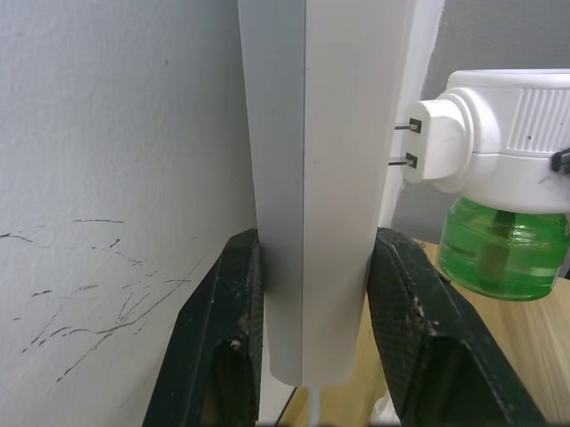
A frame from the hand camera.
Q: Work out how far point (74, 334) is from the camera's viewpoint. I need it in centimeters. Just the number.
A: 9.4
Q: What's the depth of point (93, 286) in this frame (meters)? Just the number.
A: 0.096
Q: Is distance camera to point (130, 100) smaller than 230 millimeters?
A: Yes.
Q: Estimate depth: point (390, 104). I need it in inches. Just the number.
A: 2.7
